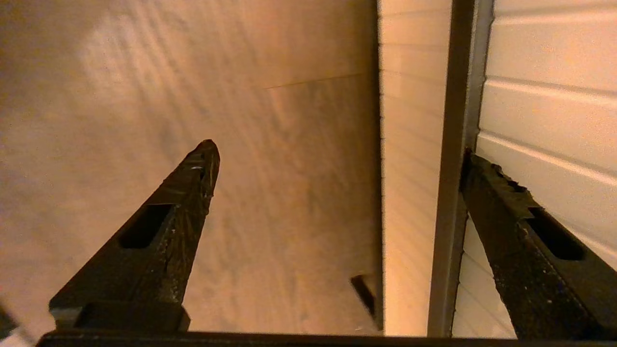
The depth of the surface at x=350, y=276 exceeds that of the surface at x=366, y=111 by 116mm.
Going straight from the surface at x=285, y=326 to the surface at x=374, y=137 covers 346mm.
The surface at x=127, y=210 and the surface at x=285, y=326 differ in depth, and the closer of them is the surface at x=127, y=210.
